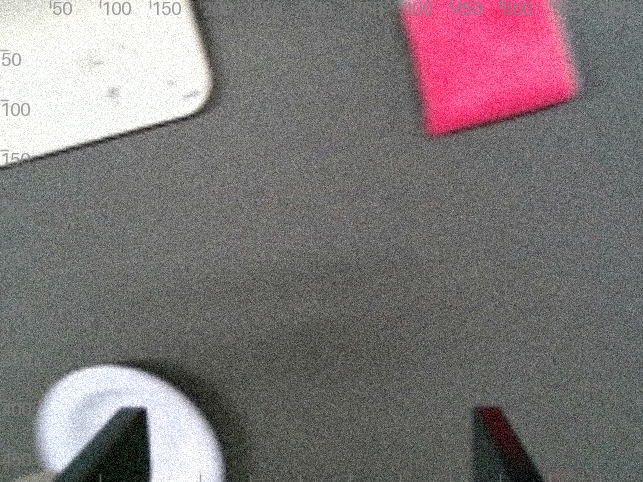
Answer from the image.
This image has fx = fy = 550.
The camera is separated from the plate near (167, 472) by 64.2 cm.
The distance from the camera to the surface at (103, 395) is 62.2 cm.
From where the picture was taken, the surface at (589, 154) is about 45.4 cm away.
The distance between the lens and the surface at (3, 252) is 63.1 cm.
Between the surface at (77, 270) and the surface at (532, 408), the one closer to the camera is the surface at (532, 408).
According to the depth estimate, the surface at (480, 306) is 51.1 cm from the camera.
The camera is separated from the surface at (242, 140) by 52.5 cm.
